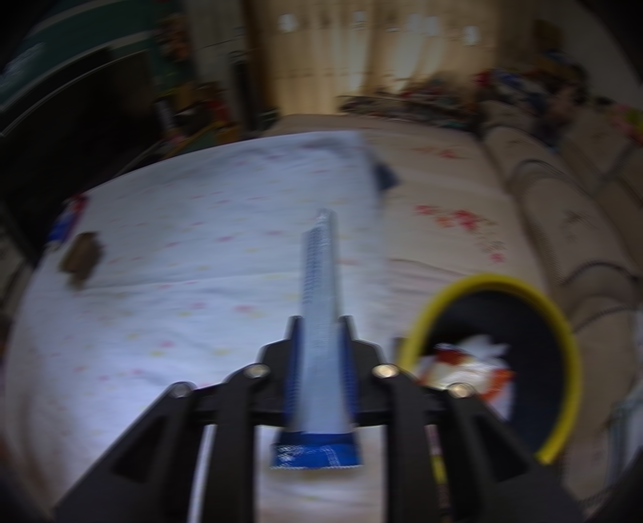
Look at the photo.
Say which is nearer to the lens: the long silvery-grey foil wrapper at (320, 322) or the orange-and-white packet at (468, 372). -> the long silvery-grey foil wrapper
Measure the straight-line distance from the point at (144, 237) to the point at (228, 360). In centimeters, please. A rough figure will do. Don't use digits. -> twenty-one centimetres
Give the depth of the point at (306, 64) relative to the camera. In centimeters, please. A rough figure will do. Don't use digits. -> one hundred ninety-three centimetres
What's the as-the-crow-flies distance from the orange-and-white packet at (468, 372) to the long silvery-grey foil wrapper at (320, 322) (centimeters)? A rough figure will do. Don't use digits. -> twenty-two centimetres
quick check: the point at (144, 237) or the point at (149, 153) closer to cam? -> the point at (144, 237)
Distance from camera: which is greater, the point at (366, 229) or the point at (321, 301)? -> the point at (366, 229)
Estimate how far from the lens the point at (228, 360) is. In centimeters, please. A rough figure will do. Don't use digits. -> sixteen centimetres
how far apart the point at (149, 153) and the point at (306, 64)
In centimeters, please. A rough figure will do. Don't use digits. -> one hundred seventy-four centimetres
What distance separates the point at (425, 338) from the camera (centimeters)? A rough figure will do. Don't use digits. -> twenty centimetres
